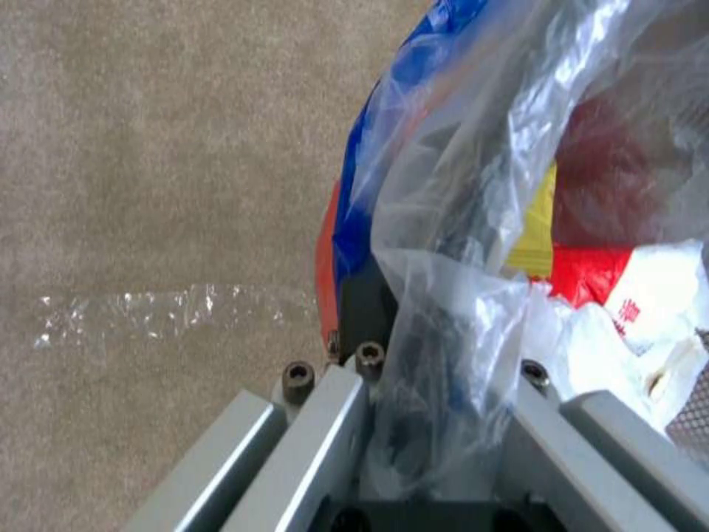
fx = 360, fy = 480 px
the spot at pixel (199,284) range from camera (m) = 0.441
camera range to the spot at pixel (209,288) (m) = 0.445
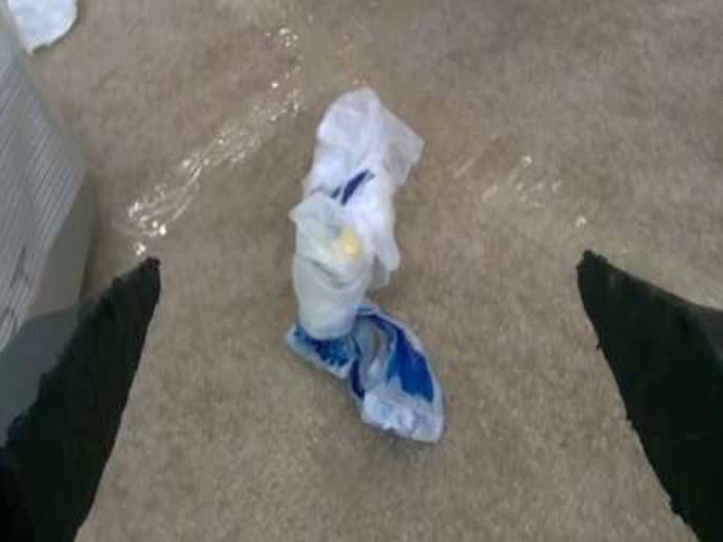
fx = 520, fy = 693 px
the spot at pixel (375,19) range from camera (m) = 0.460
camera range to the spot at pixel (37,291) (m) = 0.259
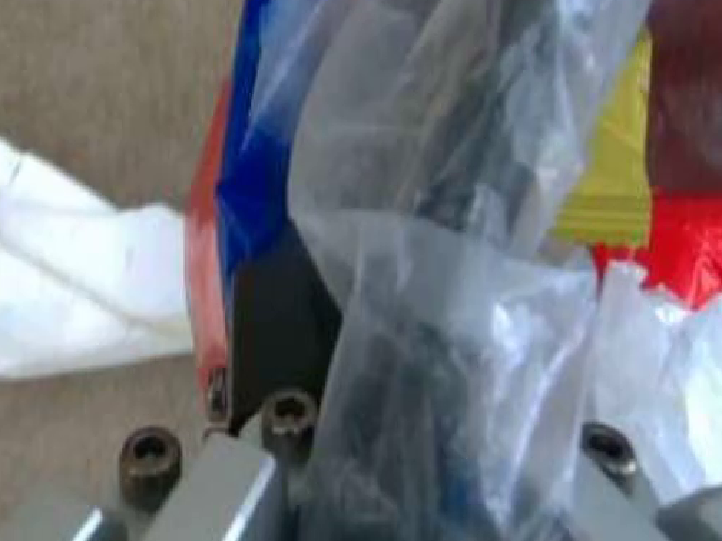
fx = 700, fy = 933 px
the spot at pixel (149,348) range from camera (m) = 0.408
camera range to the spot at pixel (66,464) (m) = 0.405
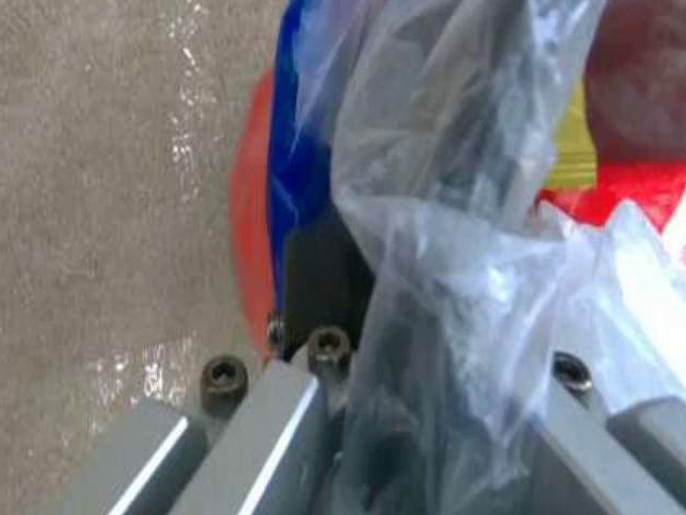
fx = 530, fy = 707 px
the spot at pixel (103,68) range from camera (m) = 0.379
camera range to the spot at pixel (61,70) (m) = 0.368
